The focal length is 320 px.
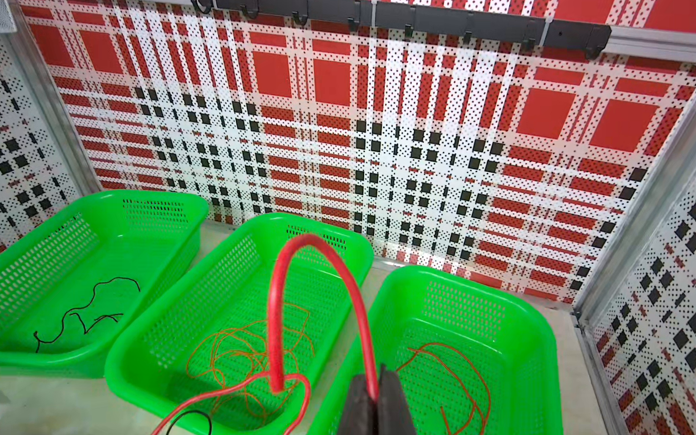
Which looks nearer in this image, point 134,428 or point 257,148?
point 134,428

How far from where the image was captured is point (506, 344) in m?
0.512

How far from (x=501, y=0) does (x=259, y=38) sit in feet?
1.297

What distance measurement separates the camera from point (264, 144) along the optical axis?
69.8 centimetres

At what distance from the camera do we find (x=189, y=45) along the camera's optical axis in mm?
620

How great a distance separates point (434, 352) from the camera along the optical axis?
0.528 meters

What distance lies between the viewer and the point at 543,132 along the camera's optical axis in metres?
0.512

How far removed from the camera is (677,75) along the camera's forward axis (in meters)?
0.416

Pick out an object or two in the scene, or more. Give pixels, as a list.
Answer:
- loose black cable [188, 426]
- held red cable [277, 314]

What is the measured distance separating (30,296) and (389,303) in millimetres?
616

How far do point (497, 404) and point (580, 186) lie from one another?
371 mm

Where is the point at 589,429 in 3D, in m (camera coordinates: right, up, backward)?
(0.357, -0.293, -0.444)

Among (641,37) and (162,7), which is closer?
(641,37)

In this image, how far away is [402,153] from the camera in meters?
0.616

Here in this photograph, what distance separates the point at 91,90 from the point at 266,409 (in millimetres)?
723

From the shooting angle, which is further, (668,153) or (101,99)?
(101,99)

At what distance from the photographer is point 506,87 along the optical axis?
496 mm

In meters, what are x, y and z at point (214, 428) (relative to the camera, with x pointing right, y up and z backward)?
(-0.142, -0.213, -0.356)
